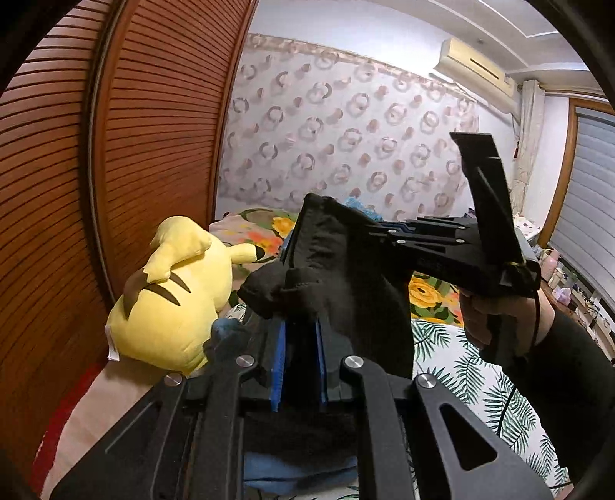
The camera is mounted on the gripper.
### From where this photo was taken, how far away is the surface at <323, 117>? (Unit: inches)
62.8 in

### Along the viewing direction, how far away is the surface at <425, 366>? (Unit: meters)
0.281 m

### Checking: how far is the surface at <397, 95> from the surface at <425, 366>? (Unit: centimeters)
192.4 cm

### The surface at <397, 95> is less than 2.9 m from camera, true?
yes

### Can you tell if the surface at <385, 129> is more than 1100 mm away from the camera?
yes

